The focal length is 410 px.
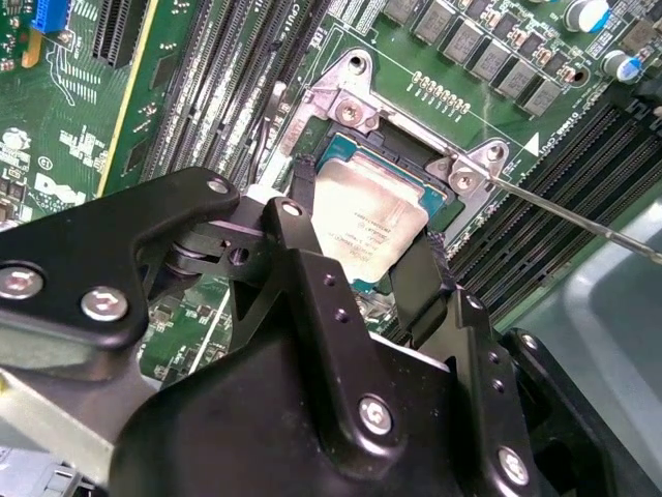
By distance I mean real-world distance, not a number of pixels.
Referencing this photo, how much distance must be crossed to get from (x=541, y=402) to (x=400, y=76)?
0.100 m

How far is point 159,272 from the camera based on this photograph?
0.097 m

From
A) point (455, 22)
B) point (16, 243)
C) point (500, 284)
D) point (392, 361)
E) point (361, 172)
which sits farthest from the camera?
point (500, 284)

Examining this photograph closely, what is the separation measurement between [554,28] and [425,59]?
0.038 m

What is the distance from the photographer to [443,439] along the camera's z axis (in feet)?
0.241

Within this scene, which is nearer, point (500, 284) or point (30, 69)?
point (30, 69)

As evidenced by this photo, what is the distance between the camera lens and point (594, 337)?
151mm

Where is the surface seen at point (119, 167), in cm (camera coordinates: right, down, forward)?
(-6.3, -2.4, 12.2)

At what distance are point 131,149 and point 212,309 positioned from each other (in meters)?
0.088

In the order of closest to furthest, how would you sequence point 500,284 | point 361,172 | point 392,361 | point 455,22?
1. point 392,361
2. point 455,22
3. point 361,172
4. point 500,284

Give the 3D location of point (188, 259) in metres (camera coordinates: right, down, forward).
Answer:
(-0.034, 0.003, 0.099)

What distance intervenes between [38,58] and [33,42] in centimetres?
1.2

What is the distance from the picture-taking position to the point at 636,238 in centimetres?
15.4

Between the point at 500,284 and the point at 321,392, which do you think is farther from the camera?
the point at 500,284

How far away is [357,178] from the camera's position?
0.138 m

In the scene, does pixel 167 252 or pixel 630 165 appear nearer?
pixel 167 252

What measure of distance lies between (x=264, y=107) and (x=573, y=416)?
12.1 cm

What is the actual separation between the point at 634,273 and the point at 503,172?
0.062 m

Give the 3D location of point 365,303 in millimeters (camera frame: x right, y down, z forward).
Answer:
(16, 25, 177)

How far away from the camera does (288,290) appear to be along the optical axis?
0.085 m

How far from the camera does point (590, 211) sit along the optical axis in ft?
0.493

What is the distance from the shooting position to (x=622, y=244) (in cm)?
9.4

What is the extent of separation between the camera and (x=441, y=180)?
146 millimetres
